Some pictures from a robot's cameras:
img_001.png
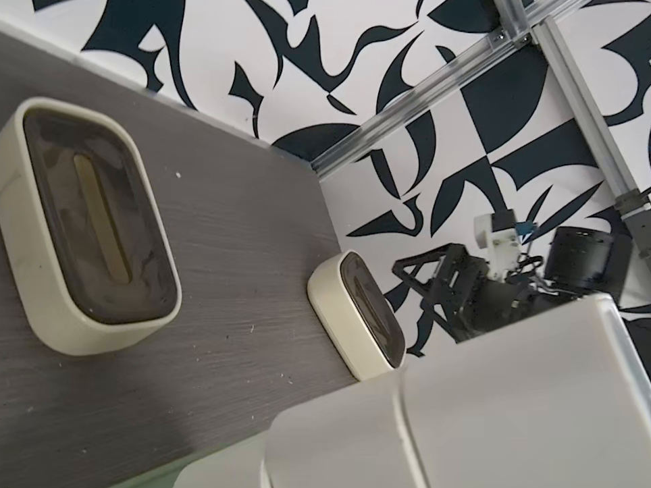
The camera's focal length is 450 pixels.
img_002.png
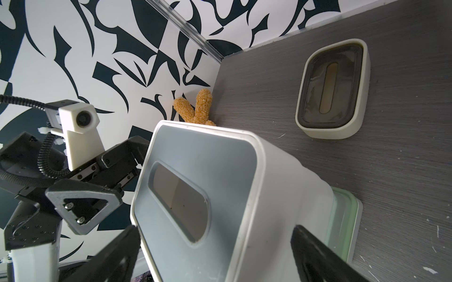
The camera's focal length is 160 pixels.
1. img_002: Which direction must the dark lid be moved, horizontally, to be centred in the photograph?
left
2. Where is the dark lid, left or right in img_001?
left
